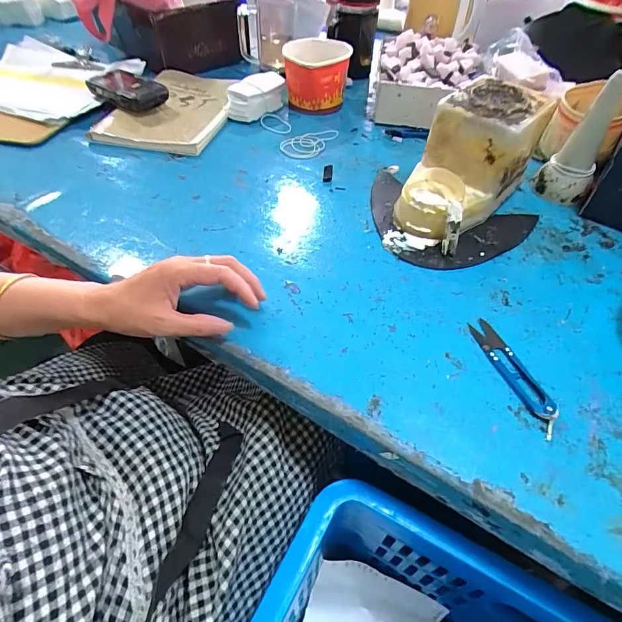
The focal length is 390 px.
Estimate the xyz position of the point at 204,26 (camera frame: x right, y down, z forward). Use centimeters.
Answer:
(-20.4, -54.6, 75.7)

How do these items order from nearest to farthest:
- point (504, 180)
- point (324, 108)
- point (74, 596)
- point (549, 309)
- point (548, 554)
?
point (74, 596) → point (548, 554) → point (549, 309) → point (504, 180) → point (324, 108)

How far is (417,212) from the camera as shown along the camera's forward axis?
17.60 inches

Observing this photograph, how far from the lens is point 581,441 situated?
31.1 cm

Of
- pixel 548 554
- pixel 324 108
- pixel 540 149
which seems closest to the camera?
pixel 548 554

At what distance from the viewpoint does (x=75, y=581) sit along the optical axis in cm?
25.5

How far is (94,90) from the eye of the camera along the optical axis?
2.185 feet

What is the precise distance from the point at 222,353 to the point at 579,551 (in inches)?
12.06

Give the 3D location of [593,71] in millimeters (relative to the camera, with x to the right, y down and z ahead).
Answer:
(457, -389, 639)

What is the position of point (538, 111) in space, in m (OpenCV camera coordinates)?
(0.249, -0.219, 0.432)

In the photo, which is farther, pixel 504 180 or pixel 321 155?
pixel 321 155

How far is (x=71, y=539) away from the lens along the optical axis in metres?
0.265

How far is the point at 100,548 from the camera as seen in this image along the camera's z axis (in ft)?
0.928

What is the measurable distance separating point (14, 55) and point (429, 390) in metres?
1.024

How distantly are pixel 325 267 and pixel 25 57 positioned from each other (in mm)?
833

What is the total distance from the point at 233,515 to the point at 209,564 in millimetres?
42

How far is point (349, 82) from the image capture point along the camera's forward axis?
77.9 cm

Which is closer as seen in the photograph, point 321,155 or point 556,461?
point 556,461

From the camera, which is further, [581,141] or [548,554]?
[581,141]

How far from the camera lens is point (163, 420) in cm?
38.4

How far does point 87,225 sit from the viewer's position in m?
0.485

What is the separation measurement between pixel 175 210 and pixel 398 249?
28.4cm

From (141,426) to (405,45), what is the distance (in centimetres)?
77.3
